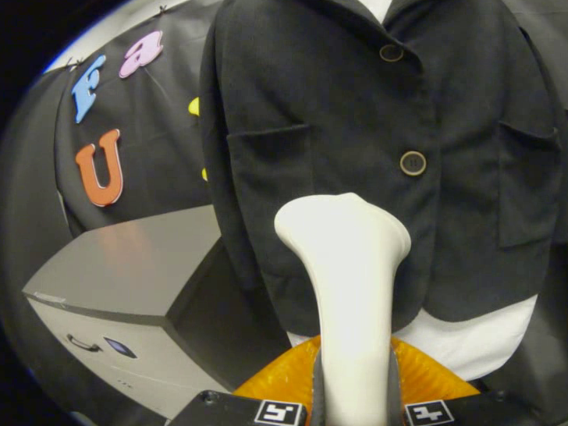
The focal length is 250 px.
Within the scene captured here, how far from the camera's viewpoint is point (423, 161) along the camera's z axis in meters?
0.191

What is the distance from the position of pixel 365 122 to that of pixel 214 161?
0.591ft

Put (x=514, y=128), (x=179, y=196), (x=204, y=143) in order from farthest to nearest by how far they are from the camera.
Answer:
(x=179, y=196) > (x=204, y=143) > (x=514, y=128)

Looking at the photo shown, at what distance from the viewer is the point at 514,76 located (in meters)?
0.133

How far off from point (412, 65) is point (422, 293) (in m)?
0.253

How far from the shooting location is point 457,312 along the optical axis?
0.656 ft

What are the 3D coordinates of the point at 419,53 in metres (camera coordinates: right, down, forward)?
(0.100, -0.170, 0.156)

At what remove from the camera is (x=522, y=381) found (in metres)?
0.325

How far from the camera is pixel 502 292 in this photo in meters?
0.187

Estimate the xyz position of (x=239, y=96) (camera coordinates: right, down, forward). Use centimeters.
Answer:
(-5.5, -13.3, 22.6)

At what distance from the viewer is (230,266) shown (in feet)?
1.071

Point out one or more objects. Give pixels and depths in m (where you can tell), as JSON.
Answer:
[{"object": "black buttoned jacket", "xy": [393, 147], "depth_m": 0.196}, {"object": "white shirt", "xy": [471, 342]}, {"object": "grey cabinet", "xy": [128, 296]}, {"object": "white garment steamer", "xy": [346, 280]}]

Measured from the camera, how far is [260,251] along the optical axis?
25.8cm

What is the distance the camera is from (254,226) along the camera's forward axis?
0.255 metres

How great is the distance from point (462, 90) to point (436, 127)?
0.053 meters

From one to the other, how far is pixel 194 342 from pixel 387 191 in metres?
0.249

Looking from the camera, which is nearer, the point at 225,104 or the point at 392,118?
the point at 392,118

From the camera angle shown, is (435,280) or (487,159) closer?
(487,159)
